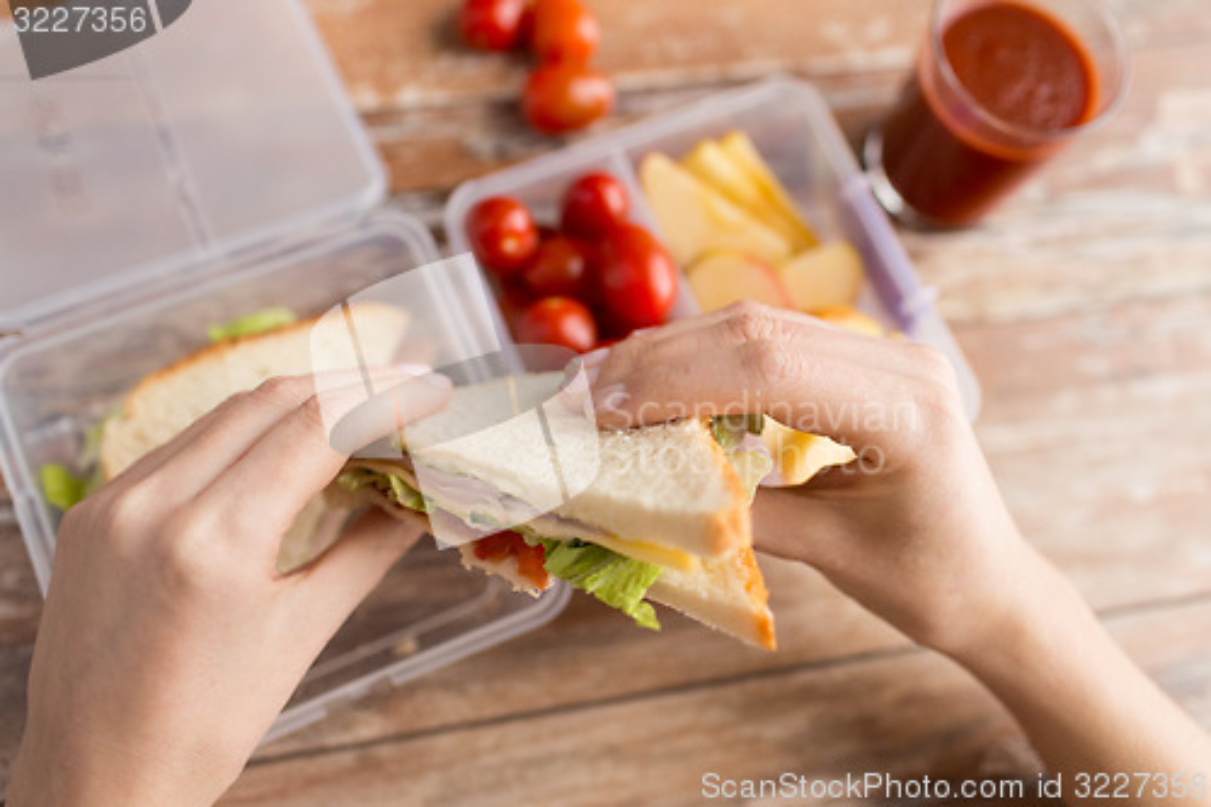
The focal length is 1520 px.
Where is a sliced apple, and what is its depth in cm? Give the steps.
Position in the image: (703, 216)
Endpoints: (640, 178), (781, 260)
Size in pixels = √((781 − 640)² + (260 − 178)²) = 163 px
Physical size ≈ 5.8 cm
Distance = focal length × physical size / size in pixels = 1520 × 5.8 / 163 = 54.1 cm
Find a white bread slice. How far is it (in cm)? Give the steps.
Position in the image: (616, 505)
Endpoints: (422, 422), (761, 577)
Size in pixels = √((761 − 422)² + (577 − 422)²) = 373 px
Physical size ≈ 10.2 cm
Distance = focal length × physical size / size in pixels = 1520 × 10.2 / 373 = 41.6 cm
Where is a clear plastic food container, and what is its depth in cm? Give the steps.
Position in the image: (790, 161)
Endpoints: (466, 185), (931, 296)
Size in pixels = √((931 − 466)² + (296 − 185)²) = 478 px
Physical size ≈ 17.4 cm
Distance = focal length × physical size / size in pixels = 1520 × 17.4 / 478 = 55.3 cm
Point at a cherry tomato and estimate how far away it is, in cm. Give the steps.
Position in the image: (635, 277)
Endpoints: (621, 224), (647, 325)
Size in pixels = √((647 − 621)² + (325 − 224)²) = 104 px
Physical size ≈ 3.5 cm
Distance = focal length × physical size / size in pixels = 1520 × 3.5 / 104 = 51.2 cm
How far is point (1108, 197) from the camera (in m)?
0.578
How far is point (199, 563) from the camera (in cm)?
38.3
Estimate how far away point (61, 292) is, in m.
0.510
